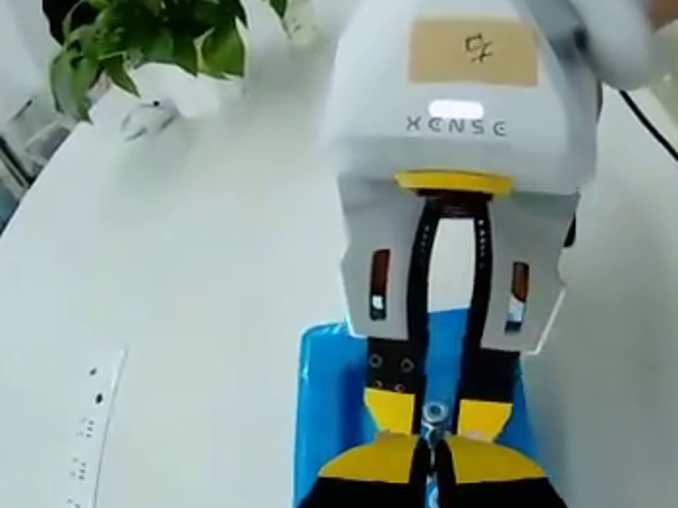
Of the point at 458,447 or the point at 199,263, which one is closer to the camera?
the point at 458,447

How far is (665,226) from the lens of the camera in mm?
255

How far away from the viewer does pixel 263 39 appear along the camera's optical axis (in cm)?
75.9

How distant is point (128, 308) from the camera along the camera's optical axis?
38.4 cm

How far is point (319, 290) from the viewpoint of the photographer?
1.064 ft

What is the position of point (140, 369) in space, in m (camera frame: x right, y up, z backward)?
(-0.186, -0.102, -0.331)

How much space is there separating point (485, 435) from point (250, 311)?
231 millimetres

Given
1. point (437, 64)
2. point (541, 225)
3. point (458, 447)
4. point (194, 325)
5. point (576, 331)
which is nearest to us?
point (437, 64)

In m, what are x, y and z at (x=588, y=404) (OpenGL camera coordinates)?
(0.149, -0.095, -0.205)

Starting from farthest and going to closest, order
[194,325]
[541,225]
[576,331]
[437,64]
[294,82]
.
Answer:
[294,82], [194,325], [576,331], [541,225], [437,64]

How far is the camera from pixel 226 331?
32.8 cm

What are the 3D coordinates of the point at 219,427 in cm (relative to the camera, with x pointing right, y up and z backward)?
(-9.4, -12.6, -27.6)

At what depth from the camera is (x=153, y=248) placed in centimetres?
42.9

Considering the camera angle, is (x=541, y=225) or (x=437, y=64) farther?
(x=541, y=225)

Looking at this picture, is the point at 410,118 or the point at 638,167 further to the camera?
the point at 638,167

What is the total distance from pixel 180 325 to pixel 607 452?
0.345 m

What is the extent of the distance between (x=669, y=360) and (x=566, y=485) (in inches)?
4.36

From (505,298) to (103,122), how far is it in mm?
945

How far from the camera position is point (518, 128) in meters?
0.068

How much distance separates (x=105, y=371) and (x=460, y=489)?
0.377 metres

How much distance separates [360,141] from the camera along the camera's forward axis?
79 mm

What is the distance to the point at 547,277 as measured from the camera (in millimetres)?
130

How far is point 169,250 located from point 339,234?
19.7 centimetres
